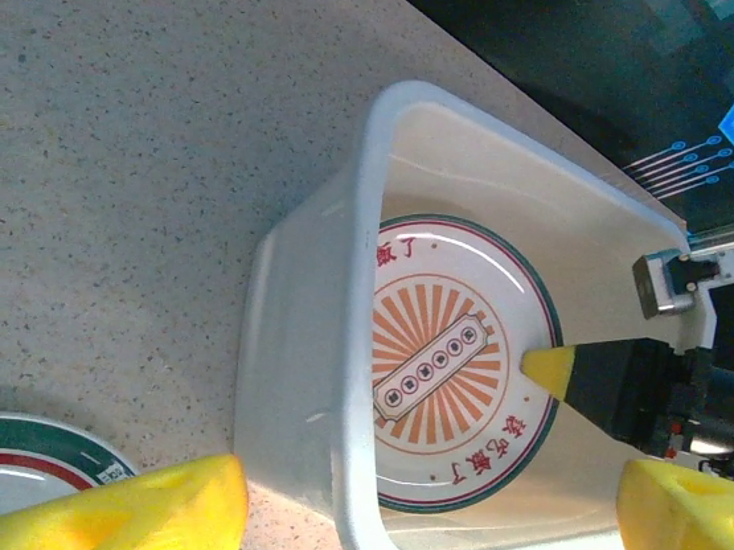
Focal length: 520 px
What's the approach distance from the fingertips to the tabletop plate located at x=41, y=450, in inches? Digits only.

4.9

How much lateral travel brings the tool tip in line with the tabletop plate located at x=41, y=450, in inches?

left: 7.7

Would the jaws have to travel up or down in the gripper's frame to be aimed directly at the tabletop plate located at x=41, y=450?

down

